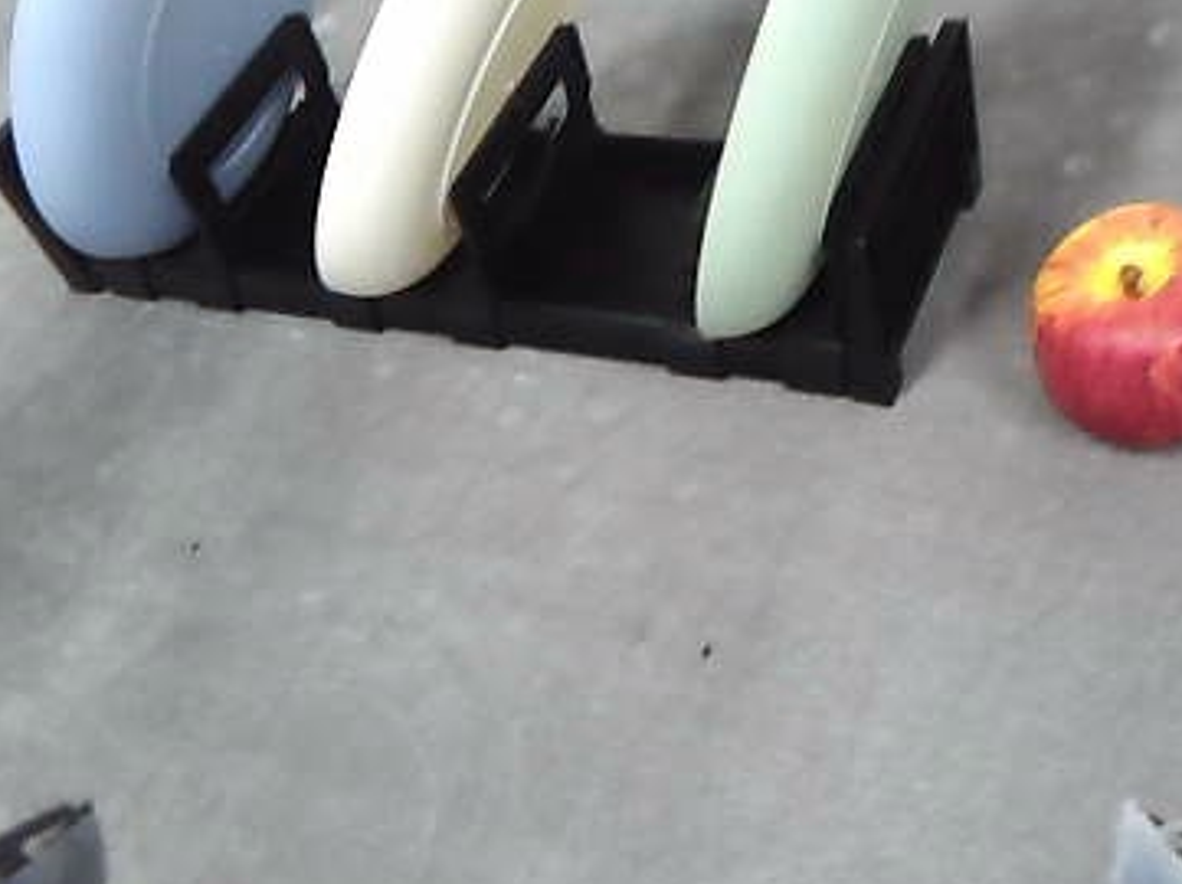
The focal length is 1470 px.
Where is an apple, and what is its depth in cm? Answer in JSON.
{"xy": [1147, 299], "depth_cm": 44.9}
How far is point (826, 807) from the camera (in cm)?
44.2
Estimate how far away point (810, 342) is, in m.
0.524
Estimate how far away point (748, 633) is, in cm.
48.6
